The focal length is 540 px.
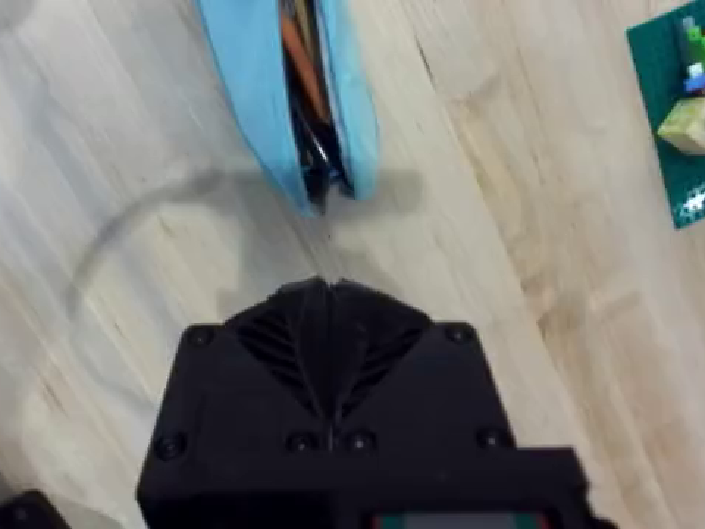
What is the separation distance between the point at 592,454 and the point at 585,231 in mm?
194

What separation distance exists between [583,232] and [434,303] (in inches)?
5.12

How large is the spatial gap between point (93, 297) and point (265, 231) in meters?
0.124

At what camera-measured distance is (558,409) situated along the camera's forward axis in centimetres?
45.3

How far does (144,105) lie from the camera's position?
1.109 ft

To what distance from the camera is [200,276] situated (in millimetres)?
367

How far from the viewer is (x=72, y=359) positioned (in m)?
0.359

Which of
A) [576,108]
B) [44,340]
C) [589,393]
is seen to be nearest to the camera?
[44,340]

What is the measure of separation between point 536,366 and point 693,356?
14.5cm

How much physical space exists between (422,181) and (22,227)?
27.0 centimetres

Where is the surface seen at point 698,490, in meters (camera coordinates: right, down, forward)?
(0.311, 0.203, 0.503)

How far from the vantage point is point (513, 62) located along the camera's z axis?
0.386 meters

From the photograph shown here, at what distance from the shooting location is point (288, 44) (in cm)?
31.7

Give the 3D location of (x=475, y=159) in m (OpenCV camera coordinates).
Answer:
(0.089, -0.076, 0.394)

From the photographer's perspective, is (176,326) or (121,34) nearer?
(121,34)

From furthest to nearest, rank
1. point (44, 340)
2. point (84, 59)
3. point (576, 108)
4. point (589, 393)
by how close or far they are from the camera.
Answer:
point (589, 393) → point (576, 108) → point (44, 340) → point (84, 59)

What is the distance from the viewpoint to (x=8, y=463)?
14.32 inches

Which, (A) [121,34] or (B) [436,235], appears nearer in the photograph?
(A) [121,34]

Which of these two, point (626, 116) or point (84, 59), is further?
point (626, 116)

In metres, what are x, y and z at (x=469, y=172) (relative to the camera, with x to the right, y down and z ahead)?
(0.085, -0.067, 0.395)

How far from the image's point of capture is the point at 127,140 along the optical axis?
13.38 inches

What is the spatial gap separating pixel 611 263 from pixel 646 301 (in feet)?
0.159

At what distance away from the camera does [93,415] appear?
370mm
